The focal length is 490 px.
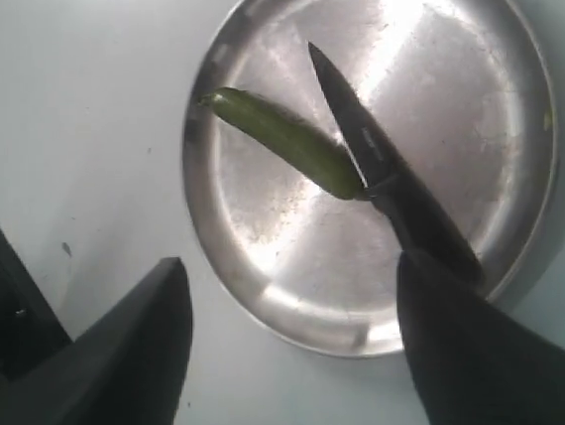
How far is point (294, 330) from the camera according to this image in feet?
1.062

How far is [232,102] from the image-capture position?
32.7 cm

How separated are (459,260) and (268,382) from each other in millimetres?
164

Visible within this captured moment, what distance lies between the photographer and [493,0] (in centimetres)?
26.4

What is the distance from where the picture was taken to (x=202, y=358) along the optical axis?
0.387m

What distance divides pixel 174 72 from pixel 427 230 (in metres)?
0.265

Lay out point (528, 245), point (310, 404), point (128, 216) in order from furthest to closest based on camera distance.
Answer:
point (128, 216), point (310, 404), point (528, 245)

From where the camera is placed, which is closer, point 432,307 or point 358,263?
point 432,307

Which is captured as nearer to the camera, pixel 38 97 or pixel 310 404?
pixel 310 404

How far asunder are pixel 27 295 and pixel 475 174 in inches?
17.02

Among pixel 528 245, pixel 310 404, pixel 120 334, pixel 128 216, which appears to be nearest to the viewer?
pixel 120 334

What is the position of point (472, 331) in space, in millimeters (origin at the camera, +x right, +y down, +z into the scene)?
(31, 19, 82)

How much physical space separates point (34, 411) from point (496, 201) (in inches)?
9.97

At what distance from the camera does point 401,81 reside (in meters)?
0.299

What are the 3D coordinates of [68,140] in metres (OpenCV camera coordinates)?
(-0.217, -0.073, 0.494)

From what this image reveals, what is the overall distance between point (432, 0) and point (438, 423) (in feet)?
0.852

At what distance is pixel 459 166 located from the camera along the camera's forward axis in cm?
27.9

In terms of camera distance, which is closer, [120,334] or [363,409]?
[120,334]

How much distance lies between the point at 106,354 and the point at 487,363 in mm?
58

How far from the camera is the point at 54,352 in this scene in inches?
18.07

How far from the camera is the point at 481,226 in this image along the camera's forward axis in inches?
10.73

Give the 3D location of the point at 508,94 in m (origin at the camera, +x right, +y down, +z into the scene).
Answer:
(0.123, -0.064, 0.265)

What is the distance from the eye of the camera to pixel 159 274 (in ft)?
0.353
